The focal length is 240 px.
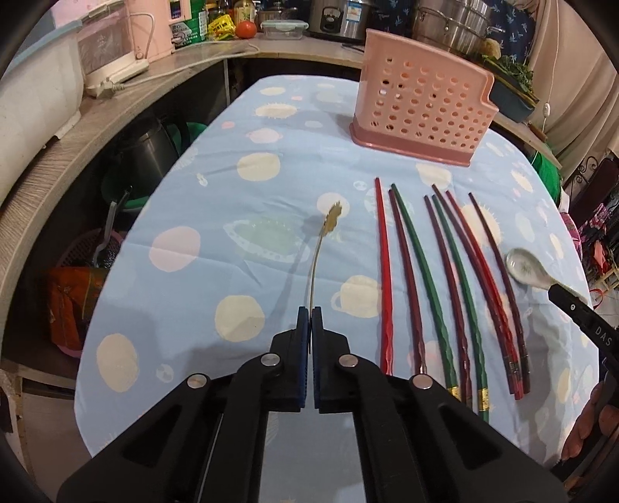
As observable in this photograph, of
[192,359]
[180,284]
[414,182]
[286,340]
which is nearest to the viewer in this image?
[286,340]

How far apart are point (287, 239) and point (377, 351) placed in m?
0.11

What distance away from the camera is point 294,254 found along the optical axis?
7.17 inches

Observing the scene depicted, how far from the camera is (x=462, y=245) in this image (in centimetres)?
20.1

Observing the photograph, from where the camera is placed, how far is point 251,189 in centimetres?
21.4

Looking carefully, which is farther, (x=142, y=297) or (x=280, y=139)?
(x=280, y=139)

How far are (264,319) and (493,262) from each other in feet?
0.74

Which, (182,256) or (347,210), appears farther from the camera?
(347,210)

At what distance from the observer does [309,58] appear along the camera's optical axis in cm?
42.9

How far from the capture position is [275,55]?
0.43 m

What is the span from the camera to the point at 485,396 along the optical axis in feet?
0.40

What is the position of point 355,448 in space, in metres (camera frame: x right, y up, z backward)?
(0.029, -0.126, -0.111)

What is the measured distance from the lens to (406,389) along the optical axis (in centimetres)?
6.5

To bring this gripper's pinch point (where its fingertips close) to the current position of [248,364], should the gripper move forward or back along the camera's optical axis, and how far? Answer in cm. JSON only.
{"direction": "back", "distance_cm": 5.8}

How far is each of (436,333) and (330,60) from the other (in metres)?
0.58

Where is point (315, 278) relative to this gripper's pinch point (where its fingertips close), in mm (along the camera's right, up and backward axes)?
(4, 15, -42)

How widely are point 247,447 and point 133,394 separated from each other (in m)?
0.14

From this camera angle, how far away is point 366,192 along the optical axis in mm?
224

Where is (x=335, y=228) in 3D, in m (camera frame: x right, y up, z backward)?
(0.021, 0.019, -0.198)

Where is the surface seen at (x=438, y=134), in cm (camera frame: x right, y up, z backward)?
(16.1, 14.5, -24.1)

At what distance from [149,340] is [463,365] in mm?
235

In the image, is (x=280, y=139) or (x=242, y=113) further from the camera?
(x=242, y=113)

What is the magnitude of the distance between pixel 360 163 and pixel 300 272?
14.9cm

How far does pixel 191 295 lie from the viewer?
15.6cm

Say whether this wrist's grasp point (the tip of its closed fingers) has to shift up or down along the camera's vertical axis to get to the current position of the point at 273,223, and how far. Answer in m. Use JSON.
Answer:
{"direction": "up", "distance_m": 0.058}

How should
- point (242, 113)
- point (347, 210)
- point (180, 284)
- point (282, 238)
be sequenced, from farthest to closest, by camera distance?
point (242, 113) > point (347, 210) > point (282, 238) > point (180, 284)

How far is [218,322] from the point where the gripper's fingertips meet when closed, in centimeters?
6.6
